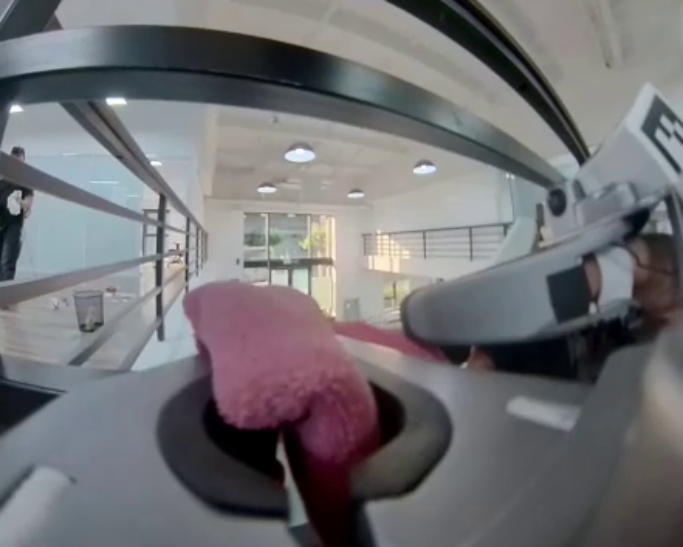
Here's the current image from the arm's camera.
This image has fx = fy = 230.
Of pixel (420, 121) and pixel (315, 194), the one farther from the camera is pixel (315, 194).
The camera's distance to pixel (346, 93) comes out to 10.8 cm.
The camera is separated from pixel (174, 347) by 103.0 cm.
A string stretched from pixel (315, 194) to pixel (174, 347) would measure 663.6 cm.
